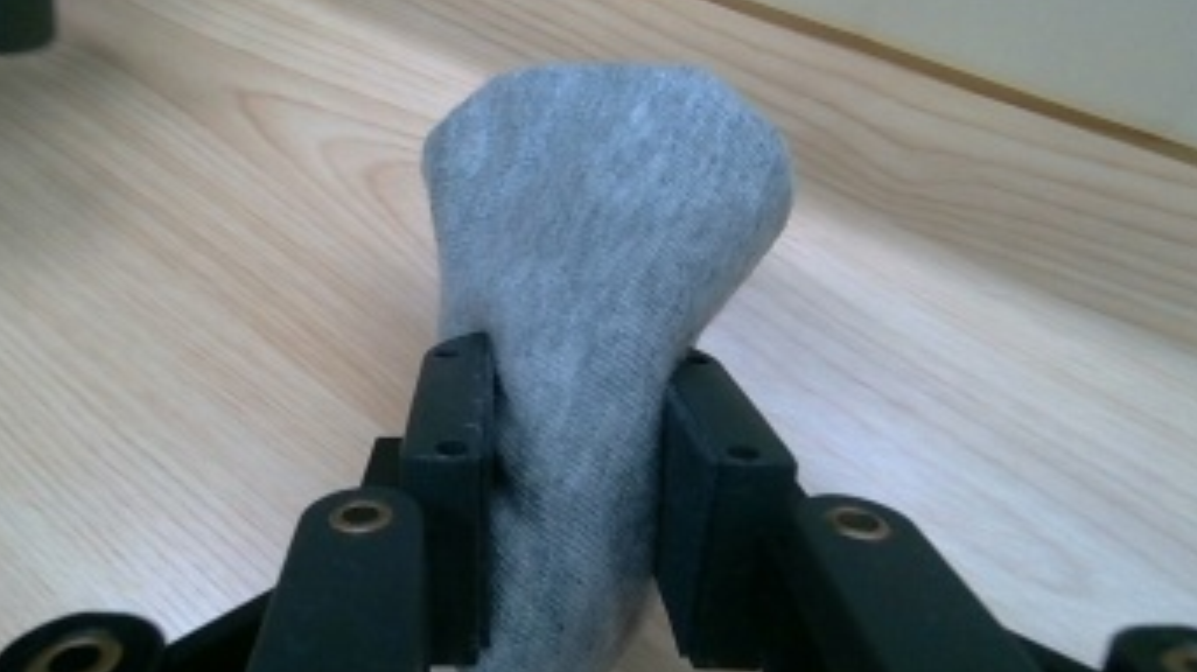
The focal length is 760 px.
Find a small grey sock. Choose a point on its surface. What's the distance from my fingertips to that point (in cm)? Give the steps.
Where the fingertips would meet: pixel (563, 418), depth ≈ 11.2 cm
Small grey sock: pixel (610, 180), depth ≈ 8.5 cm
Forward = object depth - fingertip depth = 8.5 - 11.2 = -2.7 cm
Right of the fingertips ≈ 0.3 cm
Down from the fingertips ≈ -2.8 cm
Straight-line distance = sqrt(forward^2 + right^2 + down^2) = sqrt((-2.7)^2 + 0.3^2 + (-2.8)^2) = 3.9 cm
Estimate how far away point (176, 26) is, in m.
0.206
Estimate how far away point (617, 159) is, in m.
0.085
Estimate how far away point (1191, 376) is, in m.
0.128
